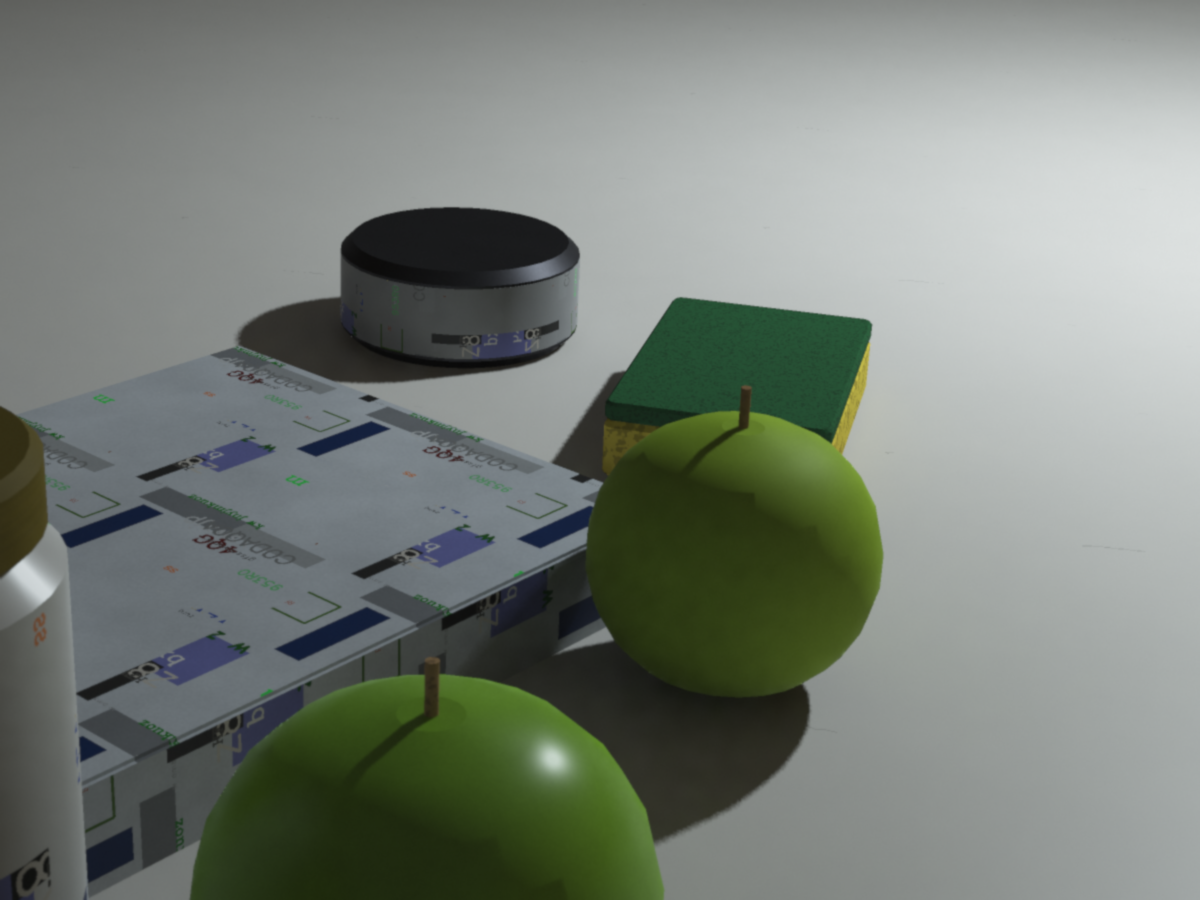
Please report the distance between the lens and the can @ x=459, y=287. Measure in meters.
The can @ x=459, y=287 sits about 0.702 m away.

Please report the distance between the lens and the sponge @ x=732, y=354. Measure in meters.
The sponge @ x=732, y=354 sits about 0.669 m away.

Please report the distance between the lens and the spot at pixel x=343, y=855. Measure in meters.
The spot at pixel x=343, y=855 sits about 0.330 m away.

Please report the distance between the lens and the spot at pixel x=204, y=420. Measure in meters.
The spot at pixel x=204, y=420 sits about 0.593 m away.

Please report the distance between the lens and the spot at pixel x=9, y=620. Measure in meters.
The spot at pixel x=9, y=620 sits about 0.305 m away.

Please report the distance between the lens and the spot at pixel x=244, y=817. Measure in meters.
The spot at pixel x=244, y=817 sits about 0.344 m away.

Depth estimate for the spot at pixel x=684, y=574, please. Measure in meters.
Maybe 0.479 m.

